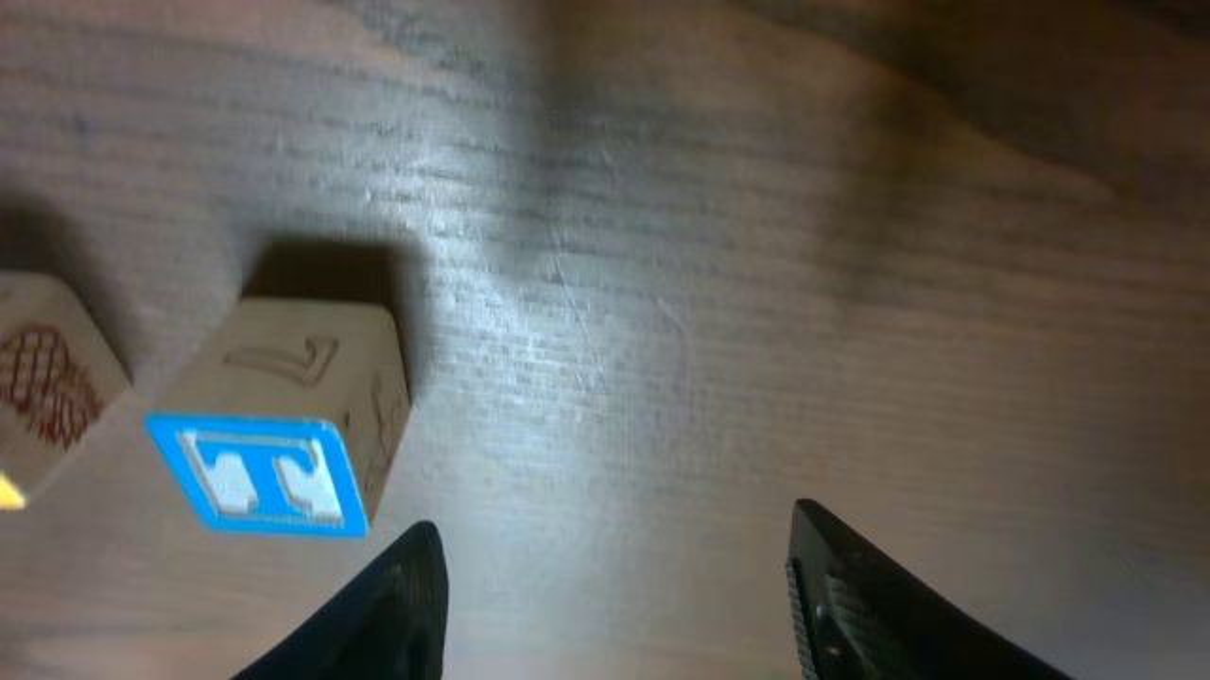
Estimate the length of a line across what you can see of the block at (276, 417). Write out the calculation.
Physical size ≈ 4.2 cm
Edges: (269, 533), (284, 300)
Apparent size = √((284 − 269)² + (533 − 300)²) = 233 px
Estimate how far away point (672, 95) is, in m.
0.090
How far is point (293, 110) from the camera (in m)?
0.092
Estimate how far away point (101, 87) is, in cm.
9.1
